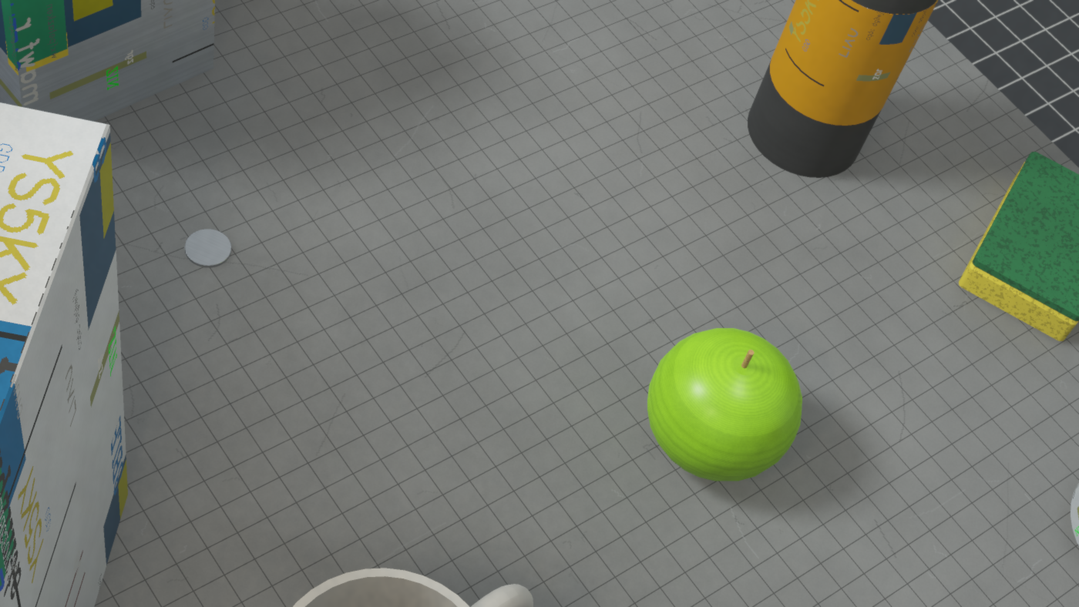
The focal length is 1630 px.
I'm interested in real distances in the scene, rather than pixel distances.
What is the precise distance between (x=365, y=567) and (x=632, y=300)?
7.33 inches

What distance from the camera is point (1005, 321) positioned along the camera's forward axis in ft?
2.59

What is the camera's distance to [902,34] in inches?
29.22

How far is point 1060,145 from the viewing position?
2.10 m

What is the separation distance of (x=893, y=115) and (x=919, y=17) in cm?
12.5

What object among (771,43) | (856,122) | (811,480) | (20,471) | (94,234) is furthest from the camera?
(771,43)

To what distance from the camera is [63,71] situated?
0.72m

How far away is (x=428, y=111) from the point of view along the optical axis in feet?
2.62

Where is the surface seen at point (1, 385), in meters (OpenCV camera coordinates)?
(-0.138, 0.021, 0.417)

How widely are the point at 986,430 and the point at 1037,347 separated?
0.202 feet

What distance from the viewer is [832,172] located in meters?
0.82

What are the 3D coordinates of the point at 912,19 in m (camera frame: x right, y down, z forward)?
(0.169, -0.128, 0.736)

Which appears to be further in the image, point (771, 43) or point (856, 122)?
point (771, 43)

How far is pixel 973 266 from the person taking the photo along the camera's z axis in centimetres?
78.2

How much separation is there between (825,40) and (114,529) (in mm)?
383

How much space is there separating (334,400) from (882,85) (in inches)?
11.81

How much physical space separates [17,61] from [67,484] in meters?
0.25

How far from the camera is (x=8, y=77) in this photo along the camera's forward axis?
2.339 ft

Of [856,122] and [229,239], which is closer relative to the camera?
[229,239]

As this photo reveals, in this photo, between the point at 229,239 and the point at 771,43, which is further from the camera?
the point at 771,43

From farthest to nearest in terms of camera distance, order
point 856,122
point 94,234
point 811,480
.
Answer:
point 856,122 → point 811,480 → point 94,234

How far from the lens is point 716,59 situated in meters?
0.86

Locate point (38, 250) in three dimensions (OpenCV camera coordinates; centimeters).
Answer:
(-13.6, -1.4, 44.2)
